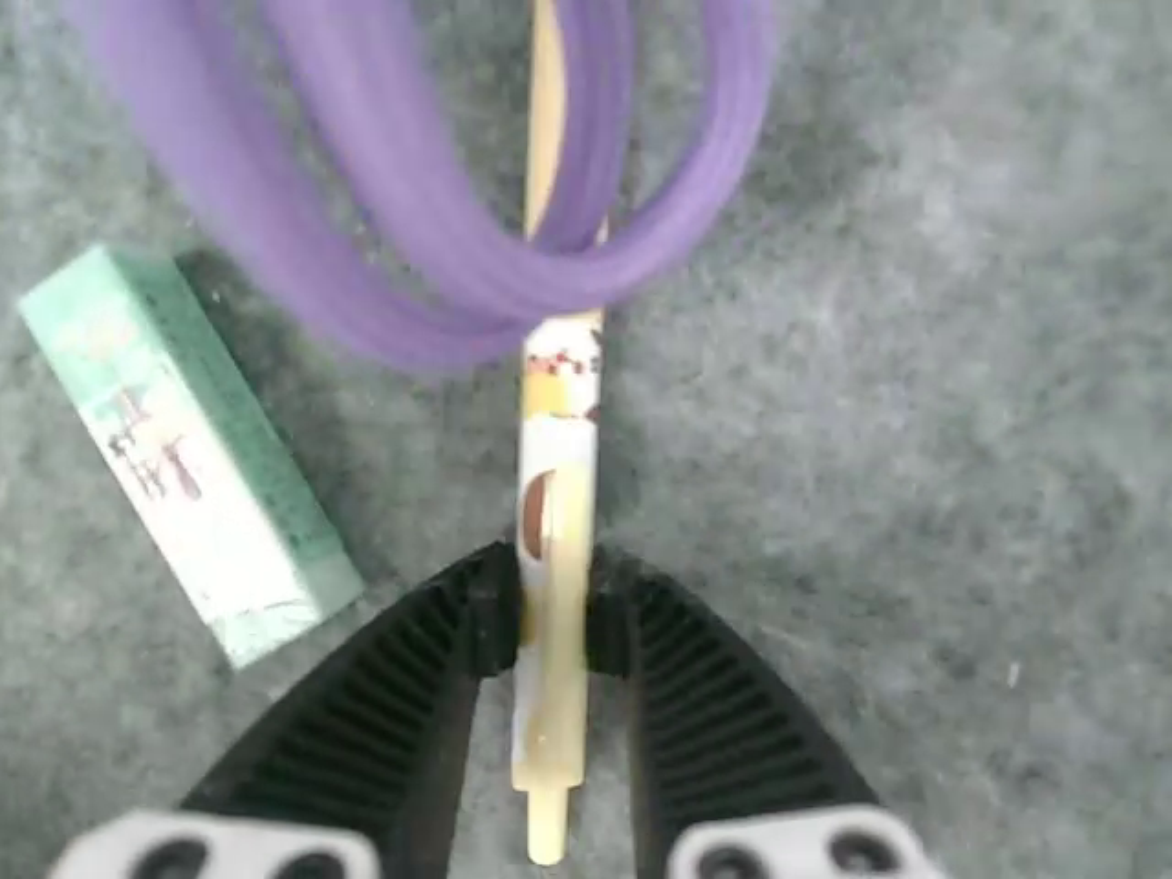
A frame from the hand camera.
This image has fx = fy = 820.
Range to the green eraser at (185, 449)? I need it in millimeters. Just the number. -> 114
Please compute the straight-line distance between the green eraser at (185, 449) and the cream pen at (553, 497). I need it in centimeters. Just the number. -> 5.1
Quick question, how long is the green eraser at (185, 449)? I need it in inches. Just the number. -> 2.4
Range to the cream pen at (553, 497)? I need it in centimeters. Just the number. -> 11.7
